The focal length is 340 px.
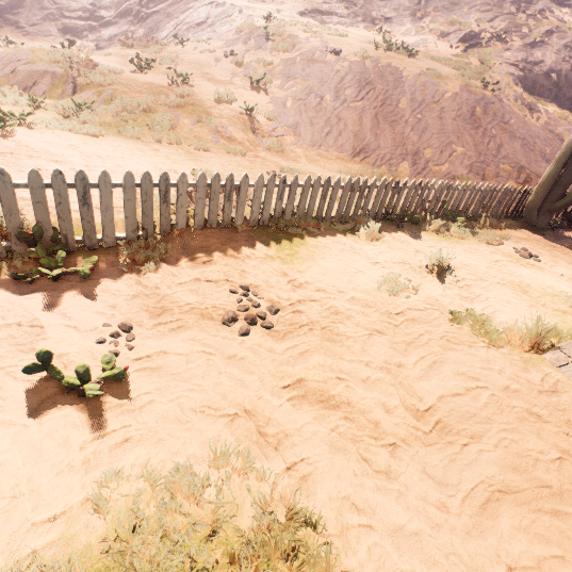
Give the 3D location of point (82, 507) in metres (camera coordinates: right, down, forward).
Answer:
(-1.25, 1.37, 1.98)

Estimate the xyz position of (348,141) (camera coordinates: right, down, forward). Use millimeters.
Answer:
(2355, -5467, 13335)

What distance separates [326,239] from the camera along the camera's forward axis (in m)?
6.10

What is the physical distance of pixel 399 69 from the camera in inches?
611

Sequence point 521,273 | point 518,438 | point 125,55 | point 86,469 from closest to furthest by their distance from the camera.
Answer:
point 86,469, point 518,438, point 521,273, point 125,55

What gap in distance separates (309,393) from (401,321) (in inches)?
66.8

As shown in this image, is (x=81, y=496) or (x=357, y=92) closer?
(x=81, y=496)

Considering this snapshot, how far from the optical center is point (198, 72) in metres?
13.9

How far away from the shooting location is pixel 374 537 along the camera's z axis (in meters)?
2.23

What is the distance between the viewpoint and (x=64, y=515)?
75.7 inches

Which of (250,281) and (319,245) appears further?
(319,245)

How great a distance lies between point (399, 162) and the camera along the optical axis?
12.7 meters

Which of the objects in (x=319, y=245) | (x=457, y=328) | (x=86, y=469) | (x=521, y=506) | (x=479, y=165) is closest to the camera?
(x=86, y=469)

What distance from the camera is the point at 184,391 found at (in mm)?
2909

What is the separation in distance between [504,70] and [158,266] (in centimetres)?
2354

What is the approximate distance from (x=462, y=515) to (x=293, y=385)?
1633 mm

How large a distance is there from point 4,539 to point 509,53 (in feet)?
92.0

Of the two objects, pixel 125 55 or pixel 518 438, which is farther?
pixel 125 55

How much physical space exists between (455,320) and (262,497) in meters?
3.41

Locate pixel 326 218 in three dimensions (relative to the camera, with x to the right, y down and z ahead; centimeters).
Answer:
(79, -131, 685)

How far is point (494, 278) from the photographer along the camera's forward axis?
6.23 meters

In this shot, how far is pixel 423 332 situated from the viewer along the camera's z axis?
13.7 ft

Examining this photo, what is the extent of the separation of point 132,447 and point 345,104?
48.7 ft
